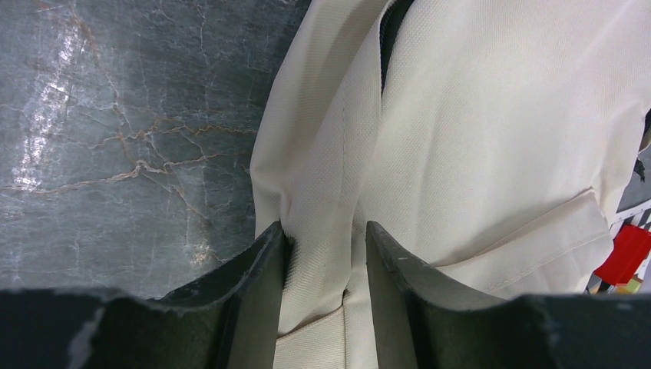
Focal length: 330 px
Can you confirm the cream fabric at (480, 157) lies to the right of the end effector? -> Yes.
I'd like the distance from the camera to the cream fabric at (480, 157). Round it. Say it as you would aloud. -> Seven inches.
